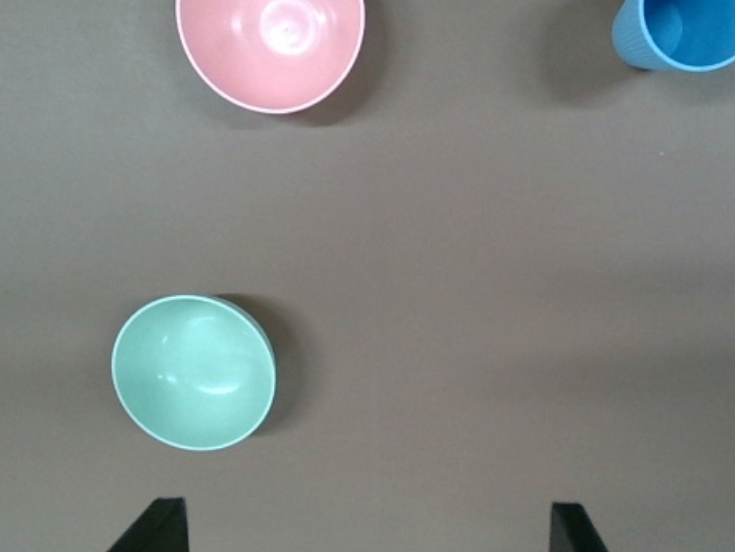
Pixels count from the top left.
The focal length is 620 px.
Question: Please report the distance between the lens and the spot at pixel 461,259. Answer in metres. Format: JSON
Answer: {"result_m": 0.525}

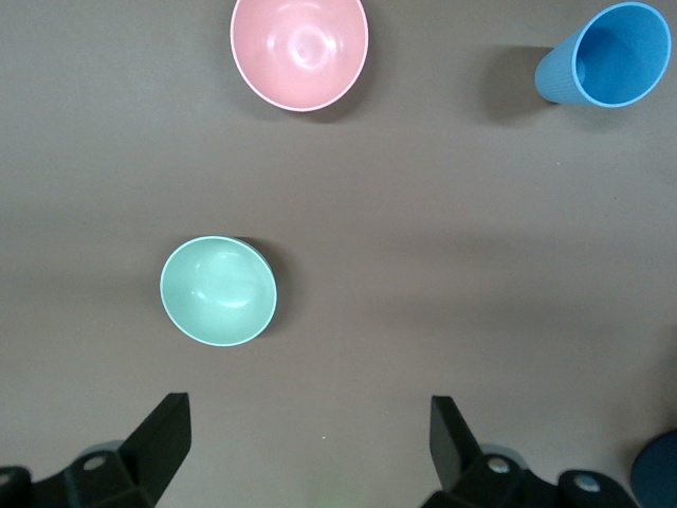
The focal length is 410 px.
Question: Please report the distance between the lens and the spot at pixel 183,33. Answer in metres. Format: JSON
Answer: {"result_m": 0.450}

